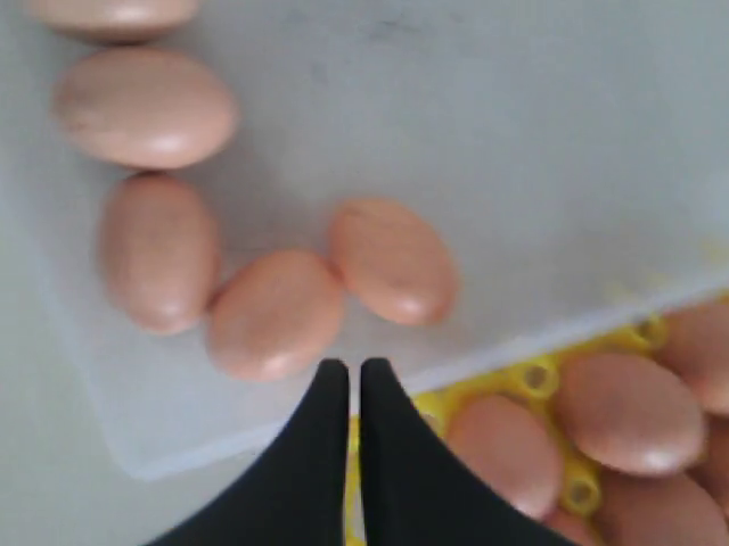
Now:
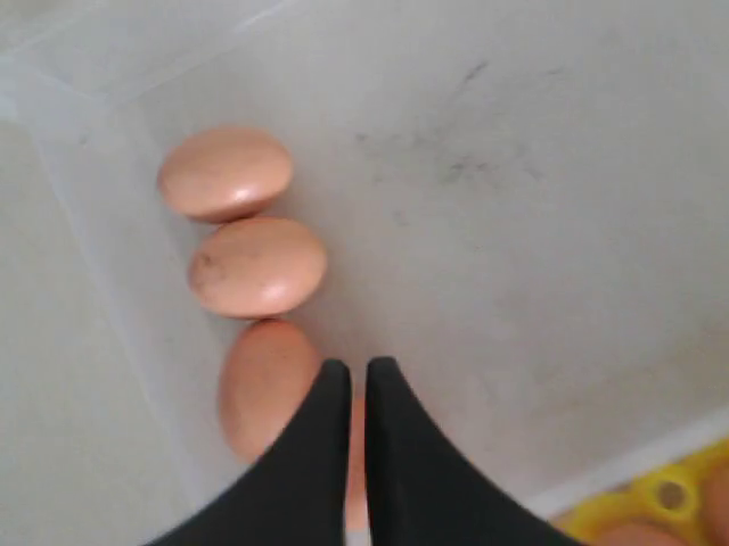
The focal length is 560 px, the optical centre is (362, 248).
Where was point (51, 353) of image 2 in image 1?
out of view
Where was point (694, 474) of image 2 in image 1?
[557, 361]
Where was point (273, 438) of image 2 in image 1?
[160, 307]
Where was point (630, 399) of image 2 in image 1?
[506, 289]
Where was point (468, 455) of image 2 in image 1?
[353, 329]
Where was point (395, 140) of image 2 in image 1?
out of view
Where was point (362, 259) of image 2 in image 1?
[268, 116]
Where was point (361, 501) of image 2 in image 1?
[250, 371]
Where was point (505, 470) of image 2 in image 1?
[385, 344]
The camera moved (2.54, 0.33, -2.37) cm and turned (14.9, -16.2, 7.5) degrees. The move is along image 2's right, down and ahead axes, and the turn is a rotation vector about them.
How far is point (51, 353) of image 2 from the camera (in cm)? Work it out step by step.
Match in image 1: out of view, so can't triangulate
Depth by eye ≈ 27.3 cm
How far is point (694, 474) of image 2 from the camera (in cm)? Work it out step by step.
Match in image 1: (557, 361)
Lens distortion: small
Without the rotation = (557, 361) rotated by (-14.9, 16.2, -7.5) degrees = (821, 514)
Shift in x = 821 - 694 = 127 px
Pixels from centre = 821 - 362 = 459 px
Depth = (focal length × move right - pixels from centre × move ahead) / shift = (560 × 2.54 - 459 × (-2.37)) / 127 = (1422.4 - (-1087.83)) / 127 = 2510.23 / 127 = 19.8 cm
